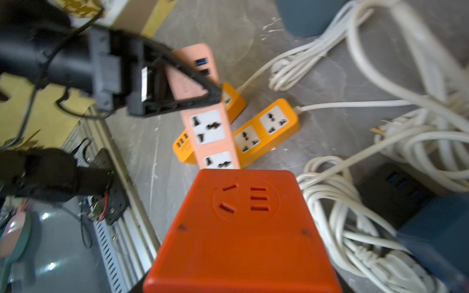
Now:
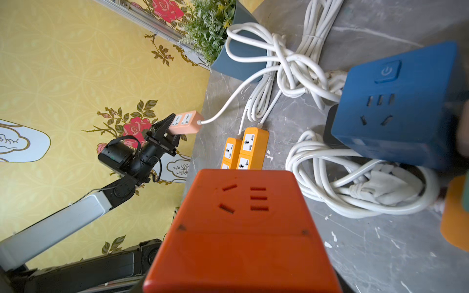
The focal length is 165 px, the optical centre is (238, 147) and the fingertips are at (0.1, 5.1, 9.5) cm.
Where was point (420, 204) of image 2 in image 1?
out of view
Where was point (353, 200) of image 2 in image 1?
[353, 258]
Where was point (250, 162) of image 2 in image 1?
[261, 145]
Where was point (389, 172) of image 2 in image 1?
[410, 266]
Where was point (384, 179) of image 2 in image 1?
[406, 273]
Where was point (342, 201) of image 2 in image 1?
[344, 253]
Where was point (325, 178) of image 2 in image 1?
[342, 228]
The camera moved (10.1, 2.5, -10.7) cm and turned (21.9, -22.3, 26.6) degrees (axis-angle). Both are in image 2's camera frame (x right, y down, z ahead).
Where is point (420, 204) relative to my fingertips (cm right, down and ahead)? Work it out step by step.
In image 1: out of view, so can't triangulate
Estimated depth: about 13.1 cm
Right of the camera: about 14.5 cm
Down from the camera: about 4.3 cm
Offset = (right, down, depth) - fingertips = (14.5, 4.3, 13.1) - (0.1, 5.1, 9.5) = (14.4, -0.8, 3.6) cm
Would the fingertips close on that exact spot? no
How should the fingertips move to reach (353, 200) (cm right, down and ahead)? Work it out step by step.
In image 1: (353, 258)
Lens distortion: small
With the camera's turn undone = (353, 258) rotated by (-21.9, 22.3, -26.6) degrees = (791, 356)
Disparity in x = 791 - 353 = 438 px
Pixels from centre = 791 - 238 = 553 px
Depth = (focal length * move right - pixels from centre * move ahead) / disparity = (165 * 10.1 - 553 * (-10.7)) / 438 = (1666.5 - (-5917.1)) / 438 = 7583.6 / 438 = 17.3 cm
Right of the camera: about 12.0 cm
Down from the camera: about 5.3 cm
Offset = (right, down, depth) - fingertips = (12.0, 5.3, 17.3) - (0.1, 5.1, 9.5) = (11.9, 0.2, 7.8) cm
Would the fingertips close on that exact spot? no
